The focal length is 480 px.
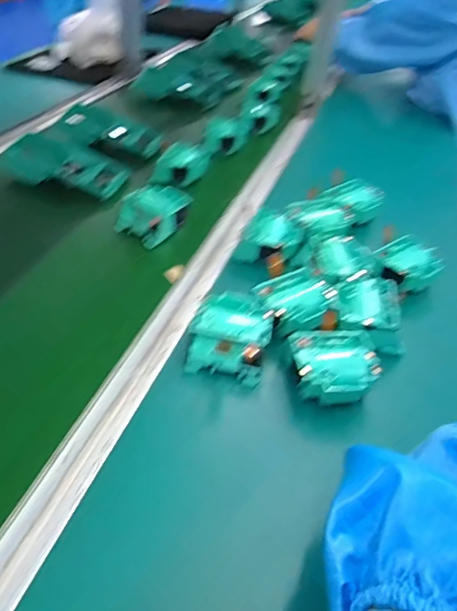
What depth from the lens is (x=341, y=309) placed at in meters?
0.506

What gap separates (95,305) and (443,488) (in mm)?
713

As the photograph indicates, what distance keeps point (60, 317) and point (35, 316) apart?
0.043 meters

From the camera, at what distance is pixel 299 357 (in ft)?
1.493

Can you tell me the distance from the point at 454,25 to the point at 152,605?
3.639ft

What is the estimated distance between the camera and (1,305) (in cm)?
82.5

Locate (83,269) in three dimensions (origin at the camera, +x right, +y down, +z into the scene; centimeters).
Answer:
(-26.3, -6.6, 84.7)

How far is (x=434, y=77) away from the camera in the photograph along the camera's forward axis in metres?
1.055

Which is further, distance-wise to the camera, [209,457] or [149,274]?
[149,274]

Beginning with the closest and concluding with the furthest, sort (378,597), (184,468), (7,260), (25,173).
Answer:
(378,597)
(184,468)
(25,173)
(7,260)

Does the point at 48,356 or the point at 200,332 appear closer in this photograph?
the point at 200,332

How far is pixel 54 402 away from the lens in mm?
867

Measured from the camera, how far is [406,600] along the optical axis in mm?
237

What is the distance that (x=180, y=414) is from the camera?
1.515ft

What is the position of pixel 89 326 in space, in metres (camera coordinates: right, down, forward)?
(-0.259, 0.038, 0.882)

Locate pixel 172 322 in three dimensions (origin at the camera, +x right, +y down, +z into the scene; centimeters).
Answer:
(-6.1, 1.8, 51.6)

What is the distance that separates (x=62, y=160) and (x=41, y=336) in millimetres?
324

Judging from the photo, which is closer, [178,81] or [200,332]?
[200,332]

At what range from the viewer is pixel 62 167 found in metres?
0.708

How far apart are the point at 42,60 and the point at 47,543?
3.661ft

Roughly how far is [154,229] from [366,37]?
2.607 feet

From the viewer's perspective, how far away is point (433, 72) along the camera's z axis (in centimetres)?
104.5

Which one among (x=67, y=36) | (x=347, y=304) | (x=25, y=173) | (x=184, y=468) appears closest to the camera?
(x=184, y=468)
